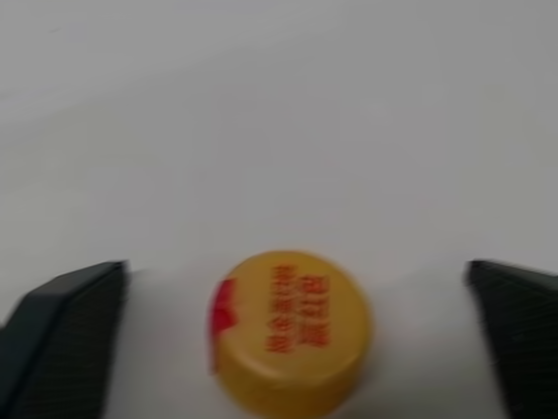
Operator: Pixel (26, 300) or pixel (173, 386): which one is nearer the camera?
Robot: Pixel (26, 300) is closer to the camera.
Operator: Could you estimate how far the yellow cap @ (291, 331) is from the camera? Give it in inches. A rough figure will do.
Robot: 4 inches from the camera.
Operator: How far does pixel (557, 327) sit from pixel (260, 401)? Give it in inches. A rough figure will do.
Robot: Close to 2 inches.
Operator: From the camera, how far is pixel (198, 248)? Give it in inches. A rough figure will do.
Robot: Roughly 5 inches.
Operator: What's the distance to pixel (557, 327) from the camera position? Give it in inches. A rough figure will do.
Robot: Somewhere near 3 inches.
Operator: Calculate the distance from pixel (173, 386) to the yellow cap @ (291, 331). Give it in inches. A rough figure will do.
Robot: 1 inch
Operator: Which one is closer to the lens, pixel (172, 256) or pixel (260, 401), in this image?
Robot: That's pixel (260, 401).
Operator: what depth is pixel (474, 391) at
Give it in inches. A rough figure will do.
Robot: It's about 4 inches away.
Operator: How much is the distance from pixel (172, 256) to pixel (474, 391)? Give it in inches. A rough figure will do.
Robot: That's roughly 3 inches.
